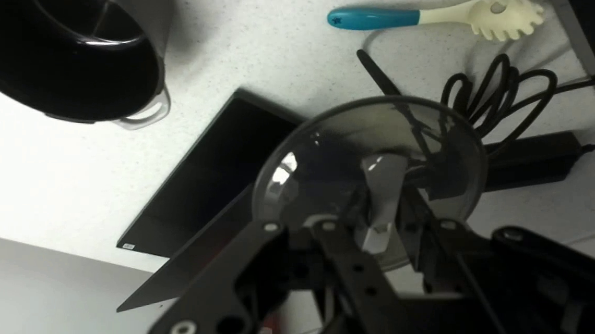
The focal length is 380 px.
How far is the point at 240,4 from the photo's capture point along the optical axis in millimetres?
299

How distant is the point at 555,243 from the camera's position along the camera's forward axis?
4.50 inches

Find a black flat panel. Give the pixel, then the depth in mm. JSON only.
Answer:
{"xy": [206, 180], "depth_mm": 457}

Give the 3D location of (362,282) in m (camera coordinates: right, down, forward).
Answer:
(0.016, 0.028, 0.092)

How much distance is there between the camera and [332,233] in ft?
0.400

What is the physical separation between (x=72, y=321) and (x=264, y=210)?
56.8 cm

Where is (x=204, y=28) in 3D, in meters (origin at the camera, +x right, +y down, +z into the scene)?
(-0.076, -0.113, 0.314)

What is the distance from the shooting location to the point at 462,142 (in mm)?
168

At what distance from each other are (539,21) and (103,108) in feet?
1.123

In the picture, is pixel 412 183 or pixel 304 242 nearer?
pixel 304 242

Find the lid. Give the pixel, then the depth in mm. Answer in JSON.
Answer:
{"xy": [326, 169], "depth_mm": 170}

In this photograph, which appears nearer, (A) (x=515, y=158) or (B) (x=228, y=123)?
(B) (x=228, y=123)

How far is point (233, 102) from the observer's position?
0.362 m

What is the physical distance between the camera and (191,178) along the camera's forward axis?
0.455 meters

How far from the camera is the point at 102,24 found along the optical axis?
30.1 centimetres

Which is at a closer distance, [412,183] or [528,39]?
[412,183]

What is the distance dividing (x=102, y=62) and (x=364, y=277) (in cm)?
29.1

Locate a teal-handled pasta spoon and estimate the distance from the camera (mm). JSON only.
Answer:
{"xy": [373, 19], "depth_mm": 299}

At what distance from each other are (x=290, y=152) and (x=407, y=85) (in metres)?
0.253

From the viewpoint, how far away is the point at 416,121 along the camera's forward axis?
0.521ft
